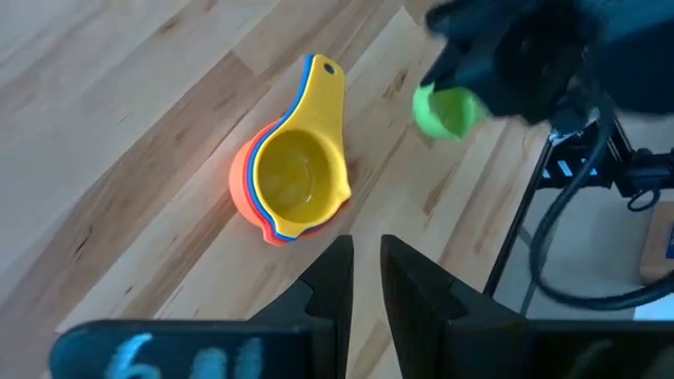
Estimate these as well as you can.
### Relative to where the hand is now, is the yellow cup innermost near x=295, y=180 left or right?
Left, as far as I can tell.

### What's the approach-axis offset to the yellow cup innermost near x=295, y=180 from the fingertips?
Something like 6.7 inches.

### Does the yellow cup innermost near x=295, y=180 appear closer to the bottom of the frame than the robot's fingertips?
No.

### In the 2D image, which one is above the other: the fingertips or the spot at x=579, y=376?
The fingertips appear above the spot at x=579, y=376 in the 2D image.

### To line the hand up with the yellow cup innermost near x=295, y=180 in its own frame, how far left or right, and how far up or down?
It's 1.8 inches to the left and 1.2 inches down.

